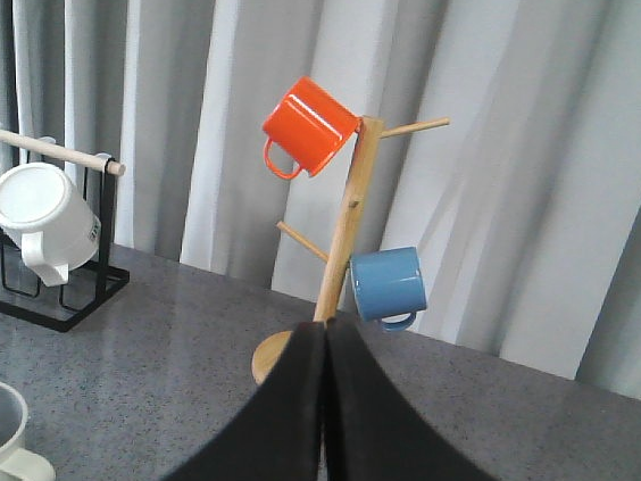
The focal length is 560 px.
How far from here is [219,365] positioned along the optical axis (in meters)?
0.610

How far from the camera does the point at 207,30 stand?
0.693m

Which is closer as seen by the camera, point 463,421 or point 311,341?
point 311,341

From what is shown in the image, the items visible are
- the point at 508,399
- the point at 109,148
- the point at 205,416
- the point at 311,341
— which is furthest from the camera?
the point at 109,148

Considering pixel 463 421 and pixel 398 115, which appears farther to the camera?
pixel 398 115

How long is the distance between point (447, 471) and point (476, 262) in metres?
0.657

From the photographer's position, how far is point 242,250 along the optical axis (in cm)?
79.7

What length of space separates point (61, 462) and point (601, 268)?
58.6 centimetres

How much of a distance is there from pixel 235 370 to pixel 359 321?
205 millimetres

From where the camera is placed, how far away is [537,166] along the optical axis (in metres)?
0.652

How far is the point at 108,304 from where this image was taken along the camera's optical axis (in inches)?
26.28

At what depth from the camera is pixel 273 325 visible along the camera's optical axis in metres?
0.700

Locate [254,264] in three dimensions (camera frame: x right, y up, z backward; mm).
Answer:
(-95, -34, -804)

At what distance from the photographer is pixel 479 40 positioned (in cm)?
59.4

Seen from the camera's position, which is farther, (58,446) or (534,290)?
(534,290)

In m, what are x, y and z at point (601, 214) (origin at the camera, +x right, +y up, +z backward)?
(0.316, 0.029, -0.631)

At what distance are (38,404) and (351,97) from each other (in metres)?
0.448

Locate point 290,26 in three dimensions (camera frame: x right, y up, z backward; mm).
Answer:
(-36, 255, -664)

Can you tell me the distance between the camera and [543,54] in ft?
1.934

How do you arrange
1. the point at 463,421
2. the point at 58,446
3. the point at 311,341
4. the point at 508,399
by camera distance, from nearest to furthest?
the point at 311,341 → the point at 58,446 → the point at 463,421 → the point at 508,399

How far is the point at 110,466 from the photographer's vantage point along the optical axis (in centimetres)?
46.5

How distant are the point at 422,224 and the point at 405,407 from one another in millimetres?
626

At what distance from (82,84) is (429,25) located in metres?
0.441
